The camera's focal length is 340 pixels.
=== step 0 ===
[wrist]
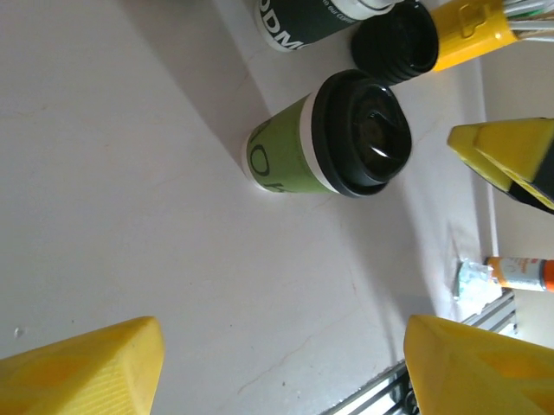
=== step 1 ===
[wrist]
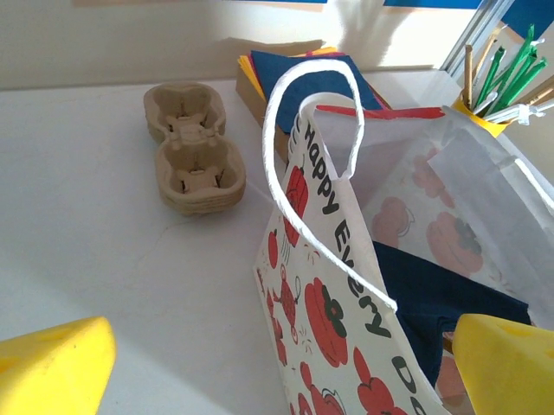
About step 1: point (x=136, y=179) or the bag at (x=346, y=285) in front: The bag at (x=346, y=285).
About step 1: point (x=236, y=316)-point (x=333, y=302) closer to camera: Point (x=333, y=302).
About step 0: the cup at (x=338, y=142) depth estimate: 21.7 cm.
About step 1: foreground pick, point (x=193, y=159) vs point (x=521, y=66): Point (x=193, y=159).
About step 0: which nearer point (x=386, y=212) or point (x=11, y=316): Point (x=11, y=316).
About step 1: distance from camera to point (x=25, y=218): 40.8 cm.
